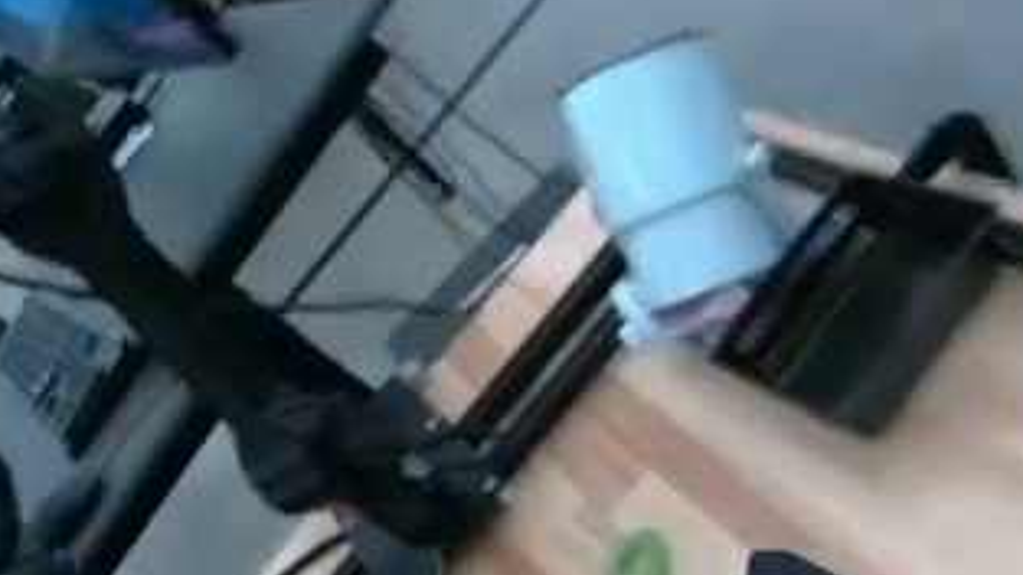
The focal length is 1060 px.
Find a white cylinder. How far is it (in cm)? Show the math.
Pixel: (671, 158)
Edges: (632, 57), (714, 288)
Size in the image = sqrt((714 - 632)**2 + (288 - 57)**2) = 245 px
True size ~ 14.8 cm
Depth = focal length * true size / size in the image = 1060 * 14.8 / 245 = 64.0 cm
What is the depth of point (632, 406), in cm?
76.8
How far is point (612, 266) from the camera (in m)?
0.838
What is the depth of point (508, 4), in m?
3.195
